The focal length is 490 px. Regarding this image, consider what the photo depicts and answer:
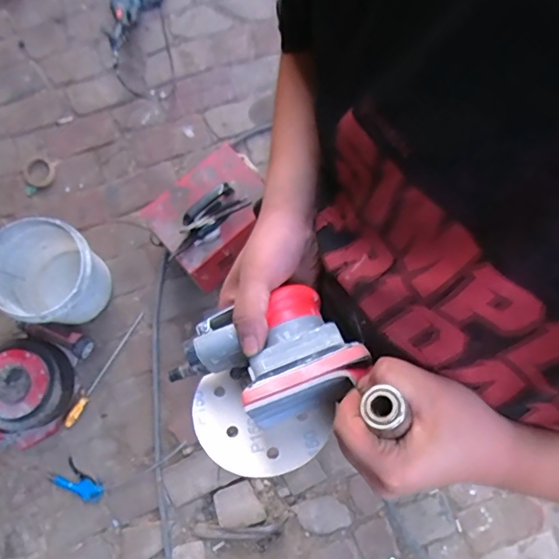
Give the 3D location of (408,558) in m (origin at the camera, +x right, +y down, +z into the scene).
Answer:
(0.358, 0.775, 1.331)

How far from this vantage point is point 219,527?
133.8 centimetres

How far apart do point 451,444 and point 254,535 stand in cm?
119.1

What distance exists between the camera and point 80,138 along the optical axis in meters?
1.571

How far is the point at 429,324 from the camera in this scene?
0.310 meters

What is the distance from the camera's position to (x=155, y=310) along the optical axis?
57.63 inches

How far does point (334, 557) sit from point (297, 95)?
1.308m

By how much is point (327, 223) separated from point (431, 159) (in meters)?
0.142

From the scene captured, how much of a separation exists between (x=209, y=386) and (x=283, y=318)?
0.104 m

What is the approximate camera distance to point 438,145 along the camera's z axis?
0.254 meters

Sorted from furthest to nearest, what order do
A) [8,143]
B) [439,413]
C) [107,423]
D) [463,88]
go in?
[8,143] → [107,423] → [439,413] → [463,88]

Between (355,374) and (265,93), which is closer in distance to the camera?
(355,374)

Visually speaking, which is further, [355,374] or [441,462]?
[355,374]

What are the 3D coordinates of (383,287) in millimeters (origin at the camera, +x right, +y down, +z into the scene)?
(67, 6, 321)

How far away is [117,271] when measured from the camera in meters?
1.497

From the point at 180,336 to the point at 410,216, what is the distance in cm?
125.0

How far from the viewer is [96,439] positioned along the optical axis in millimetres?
1378

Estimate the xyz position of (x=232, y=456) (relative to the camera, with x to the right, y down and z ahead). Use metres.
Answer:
(-0.038, 0.144, 0.393)

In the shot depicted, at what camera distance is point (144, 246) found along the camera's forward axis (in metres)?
1.499

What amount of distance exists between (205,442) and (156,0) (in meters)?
1.654

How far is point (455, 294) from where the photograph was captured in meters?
0.278

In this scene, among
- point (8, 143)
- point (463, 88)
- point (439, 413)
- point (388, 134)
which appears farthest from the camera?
point (8, 143)
